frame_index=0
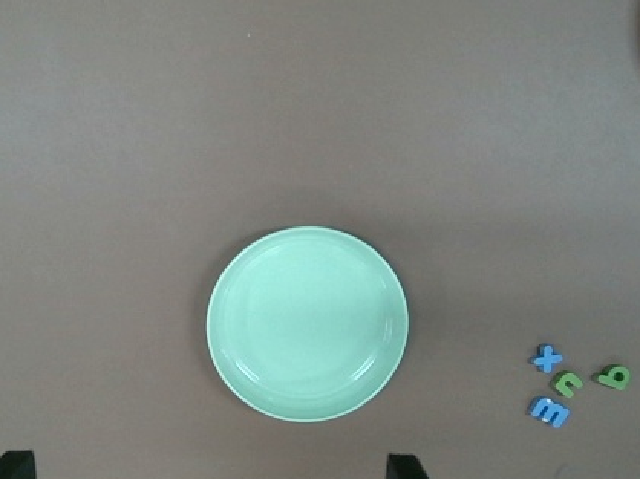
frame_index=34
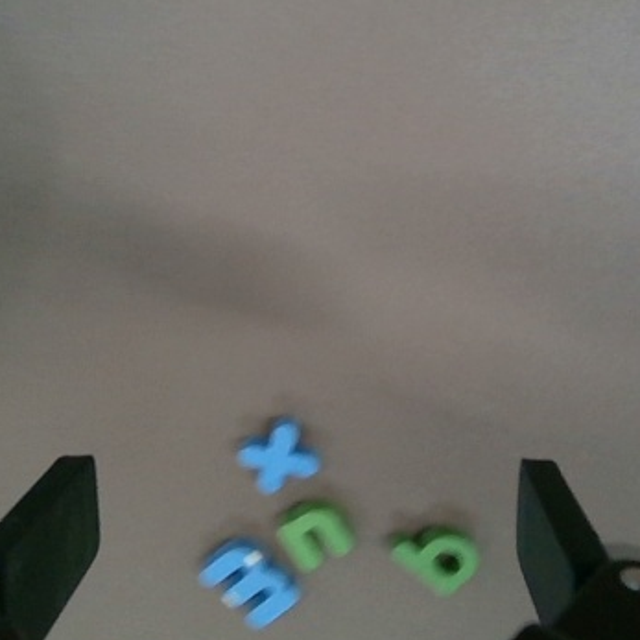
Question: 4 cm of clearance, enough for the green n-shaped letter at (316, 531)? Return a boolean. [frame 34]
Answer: true

